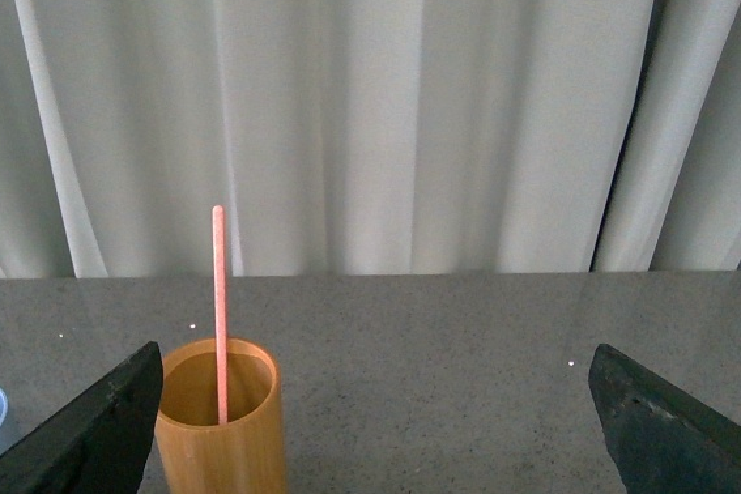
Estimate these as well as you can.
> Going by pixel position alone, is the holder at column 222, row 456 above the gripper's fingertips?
No.
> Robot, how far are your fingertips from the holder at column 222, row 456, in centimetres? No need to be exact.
23 centimetres in a straight line.
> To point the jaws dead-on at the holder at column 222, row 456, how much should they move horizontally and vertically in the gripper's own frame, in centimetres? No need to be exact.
It's 7 centimetres left and 18 centimetres down.
